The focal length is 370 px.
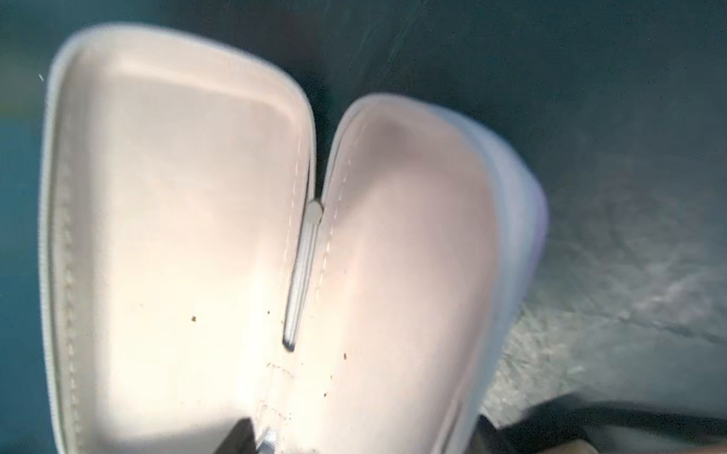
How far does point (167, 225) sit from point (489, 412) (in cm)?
13.4

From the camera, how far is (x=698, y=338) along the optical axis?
0.113 m

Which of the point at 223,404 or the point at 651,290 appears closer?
the point at 651,290

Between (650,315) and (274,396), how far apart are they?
145 millimetres

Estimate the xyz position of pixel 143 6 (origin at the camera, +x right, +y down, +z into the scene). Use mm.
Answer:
(-91, -85, 153)

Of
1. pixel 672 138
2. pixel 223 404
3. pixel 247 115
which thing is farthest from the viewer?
pixel 223 404

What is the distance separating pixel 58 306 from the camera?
0.112m

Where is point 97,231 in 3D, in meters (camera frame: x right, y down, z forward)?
(-0.084, 0.002, 0.113)

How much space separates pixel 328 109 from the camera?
5.33 inches

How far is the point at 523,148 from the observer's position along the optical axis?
0.118 m

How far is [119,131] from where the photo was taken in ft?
0.359

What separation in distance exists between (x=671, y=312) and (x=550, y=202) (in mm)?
47

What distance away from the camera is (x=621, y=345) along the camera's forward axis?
0.120 metres

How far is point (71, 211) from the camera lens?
10.8 centimetres

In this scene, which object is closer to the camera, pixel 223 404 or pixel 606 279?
pixel 606 279

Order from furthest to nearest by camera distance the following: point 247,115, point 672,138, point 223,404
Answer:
point 223,404, point 247,115, point 672,138

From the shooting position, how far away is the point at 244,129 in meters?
0.129

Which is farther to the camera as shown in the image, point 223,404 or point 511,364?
point 223,404

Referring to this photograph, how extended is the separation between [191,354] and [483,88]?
0.140 meters

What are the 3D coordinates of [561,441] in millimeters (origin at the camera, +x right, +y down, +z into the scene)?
(71, 73, 133)

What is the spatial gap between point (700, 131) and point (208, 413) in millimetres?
193

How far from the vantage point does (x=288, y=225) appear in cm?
14.5

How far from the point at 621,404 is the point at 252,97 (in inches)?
6.19
